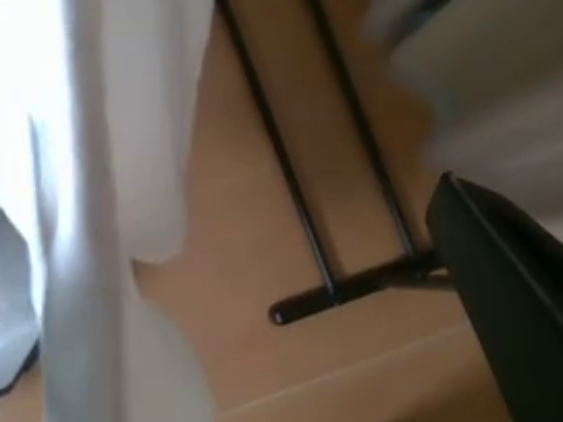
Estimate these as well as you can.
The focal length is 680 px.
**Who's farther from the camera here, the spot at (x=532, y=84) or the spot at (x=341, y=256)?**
spot at (x=341, y=256)

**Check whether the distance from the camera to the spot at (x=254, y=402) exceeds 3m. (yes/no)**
no

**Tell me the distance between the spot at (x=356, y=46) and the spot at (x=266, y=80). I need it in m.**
0.19

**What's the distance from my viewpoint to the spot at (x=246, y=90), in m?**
1.32

